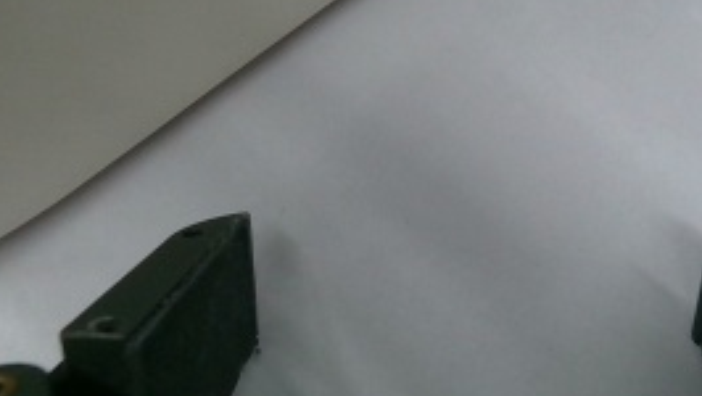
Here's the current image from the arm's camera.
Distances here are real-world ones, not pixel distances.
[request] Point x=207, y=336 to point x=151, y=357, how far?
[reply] 1.4 centimetres
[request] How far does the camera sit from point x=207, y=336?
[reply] 7.9 centimetres
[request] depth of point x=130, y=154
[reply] 13.1 centimetres
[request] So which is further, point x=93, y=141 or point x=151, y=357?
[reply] Point x=93, y=141
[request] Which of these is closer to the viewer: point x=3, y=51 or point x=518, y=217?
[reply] Point x=3, y=51
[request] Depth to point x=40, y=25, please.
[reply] 9.3 centimetres
